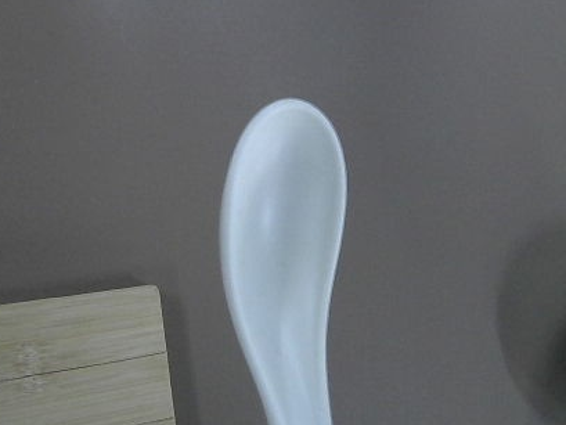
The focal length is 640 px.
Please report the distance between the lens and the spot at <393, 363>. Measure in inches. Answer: 14.8 inches
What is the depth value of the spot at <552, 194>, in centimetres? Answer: 43.9 centimetres
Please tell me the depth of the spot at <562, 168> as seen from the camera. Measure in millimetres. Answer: 446 millimetres
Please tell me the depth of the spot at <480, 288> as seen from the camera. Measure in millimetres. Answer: 406 millimetres
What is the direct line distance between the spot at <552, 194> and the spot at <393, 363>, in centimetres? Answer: 16.6 centimetres
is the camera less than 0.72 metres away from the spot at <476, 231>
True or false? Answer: true
